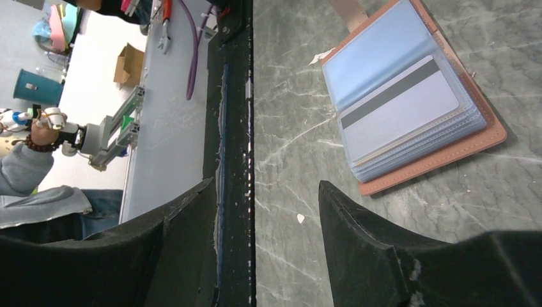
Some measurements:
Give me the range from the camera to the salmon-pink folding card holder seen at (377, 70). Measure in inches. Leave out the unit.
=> 9.3
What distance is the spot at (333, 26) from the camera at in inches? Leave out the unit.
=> 12.1
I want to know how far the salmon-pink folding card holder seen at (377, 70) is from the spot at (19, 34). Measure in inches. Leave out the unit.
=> 134.4
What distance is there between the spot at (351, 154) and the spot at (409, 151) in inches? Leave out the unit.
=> 1.8
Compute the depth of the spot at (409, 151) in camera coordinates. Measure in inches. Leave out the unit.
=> 7.8
